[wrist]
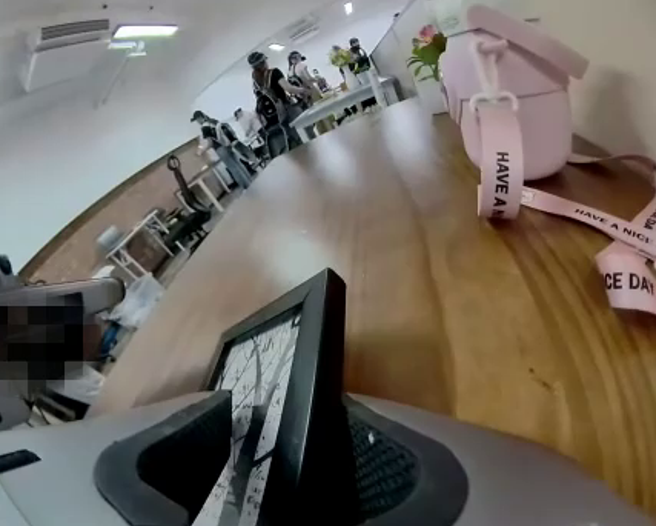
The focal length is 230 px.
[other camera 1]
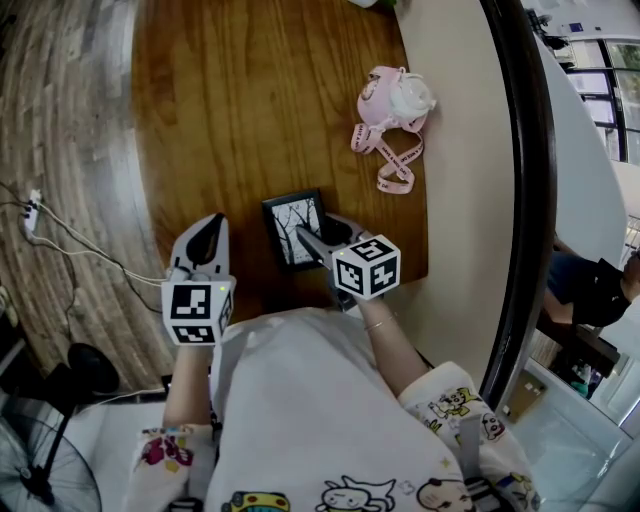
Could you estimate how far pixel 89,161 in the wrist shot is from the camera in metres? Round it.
2.09m.
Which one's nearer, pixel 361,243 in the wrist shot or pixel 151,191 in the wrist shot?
Pixel 361,243 in the wrist shot.
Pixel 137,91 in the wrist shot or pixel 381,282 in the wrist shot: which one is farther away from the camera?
Pixel 137,91 in the wrist shot.
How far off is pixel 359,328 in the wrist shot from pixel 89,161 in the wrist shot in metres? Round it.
4.16m.
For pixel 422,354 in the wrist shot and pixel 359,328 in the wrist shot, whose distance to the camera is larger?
Pixel 359,328 in the wrist shot.
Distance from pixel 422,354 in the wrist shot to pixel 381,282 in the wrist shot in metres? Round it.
0.06m.
